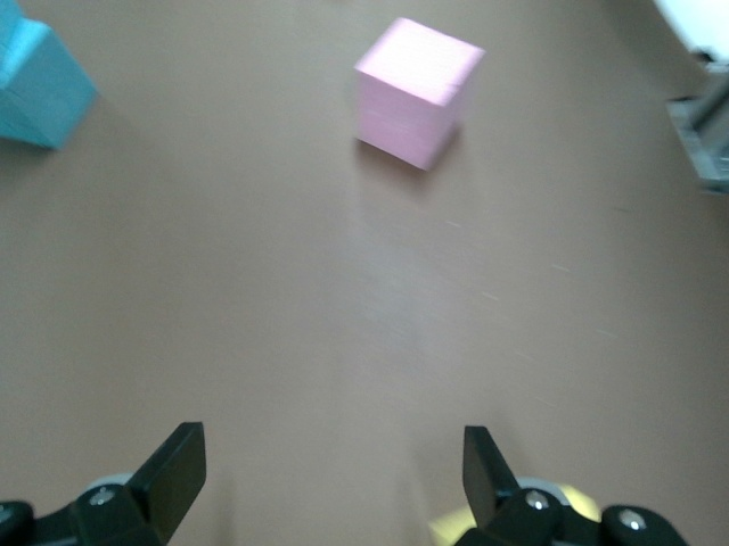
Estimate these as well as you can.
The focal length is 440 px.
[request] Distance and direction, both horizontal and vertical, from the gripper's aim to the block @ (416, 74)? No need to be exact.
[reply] Right: 0.04 meters; up: 0.17 meters.
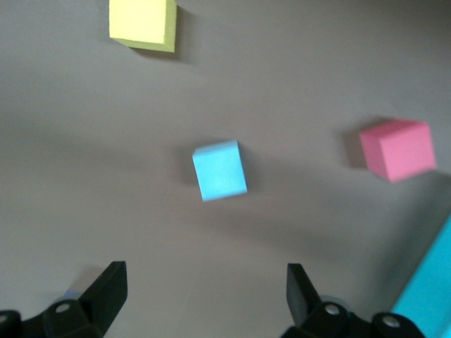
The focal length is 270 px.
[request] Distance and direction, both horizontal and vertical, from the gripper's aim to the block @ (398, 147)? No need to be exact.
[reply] Right: 0.23 meters; up: 0.07 meters.
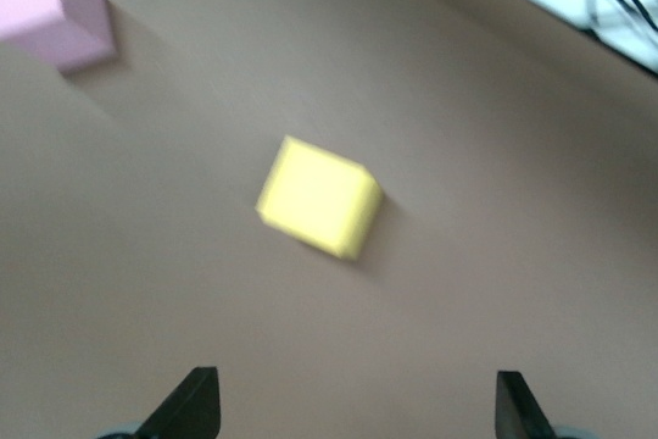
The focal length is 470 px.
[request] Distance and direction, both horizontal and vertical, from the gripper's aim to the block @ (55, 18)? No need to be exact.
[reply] Left: 0.26 meters; up: 0.19 meters.
